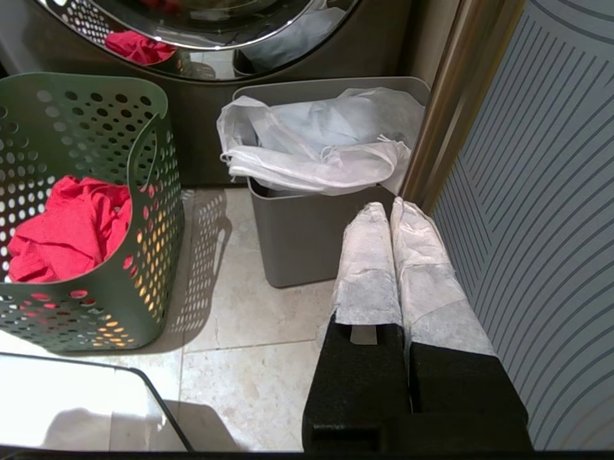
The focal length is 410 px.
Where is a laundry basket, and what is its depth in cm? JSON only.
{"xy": [47, 126], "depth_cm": 70.1}
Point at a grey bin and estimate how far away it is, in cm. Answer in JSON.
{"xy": [303, 221], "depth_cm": 63.9}
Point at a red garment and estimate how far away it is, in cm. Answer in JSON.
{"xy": [132, 45], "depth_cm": 65.6}
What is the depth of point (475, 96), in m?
0.333
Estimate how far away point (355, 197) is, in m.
0.612
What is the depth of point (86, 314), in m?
0.549
